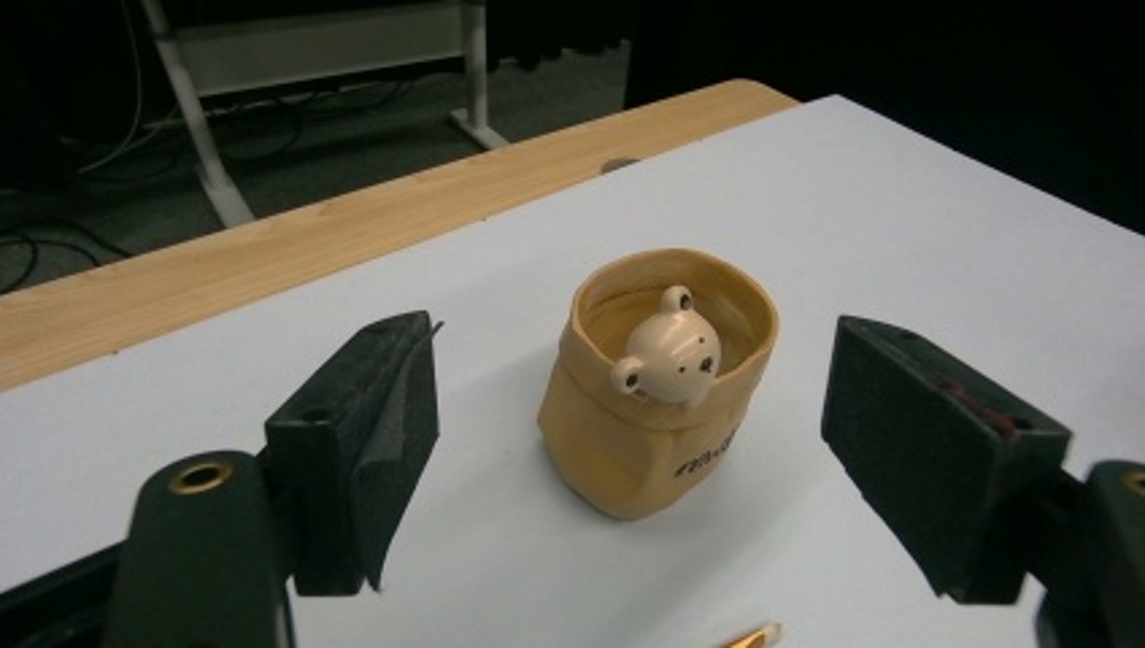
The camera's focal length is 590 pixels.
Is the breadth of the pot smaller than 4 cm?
no

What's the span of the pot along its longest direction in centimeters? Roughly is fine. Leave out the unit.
11

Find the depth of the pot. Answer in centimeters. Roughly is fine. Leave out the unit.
17

